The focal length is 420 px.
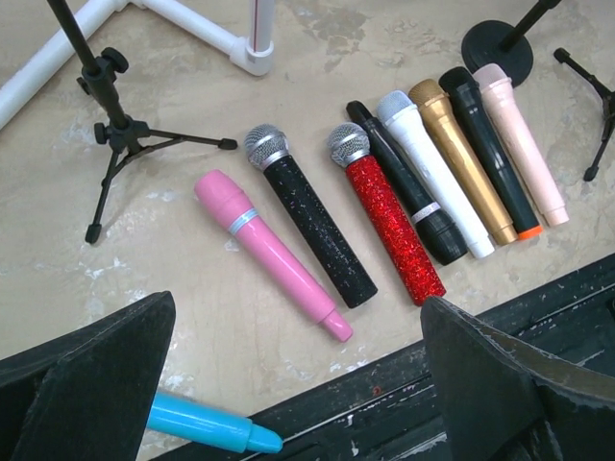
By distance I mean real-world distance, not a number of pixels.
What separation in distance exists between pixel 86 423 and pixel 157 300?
0.05 metres

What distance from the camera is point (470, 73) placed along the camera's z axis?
593 mm

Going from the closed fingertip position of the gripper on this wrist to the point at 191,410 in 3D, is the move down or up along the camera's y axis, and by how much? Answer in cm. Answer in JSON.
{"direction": "down", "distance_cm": 14.9}

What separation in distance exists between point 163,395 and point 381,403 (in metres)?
0.23

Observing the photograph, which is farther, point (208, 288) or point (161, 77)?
point (161, 77)

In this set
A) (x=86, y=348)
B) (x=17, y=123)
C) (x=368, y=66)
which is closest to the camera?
(x=86, y=348)

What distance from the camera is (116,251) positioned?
1.492ft

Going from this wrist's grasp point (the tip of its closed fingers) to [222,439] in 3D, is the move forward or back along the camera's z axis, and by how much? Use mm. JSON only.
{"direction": "forward", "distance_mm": 252}

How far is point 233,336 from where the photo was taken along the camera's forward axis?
0.45 metres

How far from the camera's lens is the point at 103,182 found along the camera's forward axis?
433mm

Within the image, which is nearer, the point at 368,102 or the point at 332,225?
the point at 332,225

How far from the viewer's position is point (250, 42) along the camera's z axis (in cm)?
48.0

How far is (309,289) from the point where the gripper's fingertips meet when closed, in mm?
300

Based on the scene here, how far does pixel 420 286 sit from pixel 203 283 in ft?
0.80

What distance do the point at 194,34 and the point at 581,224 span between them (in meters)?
0.57

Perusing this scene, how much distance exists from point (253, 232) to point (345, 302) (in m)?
0.13

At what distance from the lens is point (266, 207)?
0.49 m

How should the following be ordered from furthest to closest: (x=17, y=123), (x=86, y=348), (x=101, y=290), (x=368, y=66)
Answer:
(x=368, y=66) → (x=17, y=123) → (x=101, y=290) → (x=86, y=348)

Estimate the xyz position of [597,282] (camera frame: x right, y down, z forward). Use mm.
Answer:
(390, 70, 543)

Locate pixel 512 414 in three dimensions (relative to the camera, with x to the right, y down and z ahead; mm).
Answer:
(40, 36, 78)

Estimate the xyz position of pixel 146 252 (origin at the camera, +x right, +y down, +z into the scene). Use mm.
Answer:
(-177, 24, 459)

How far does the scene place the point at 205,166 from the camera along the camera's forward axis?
0.49 metres

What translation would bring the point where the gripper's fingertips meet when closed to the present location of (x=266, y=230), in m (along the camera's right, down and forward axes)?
(-0.041, -0.025, 0.306)

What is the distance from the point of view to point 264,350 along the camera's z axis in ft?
1.49

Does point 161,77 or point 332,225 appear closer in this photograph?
point 332,225

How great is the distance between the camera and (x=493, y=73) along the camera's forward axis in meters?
0.54

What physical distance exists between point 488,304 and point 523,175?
179 mm
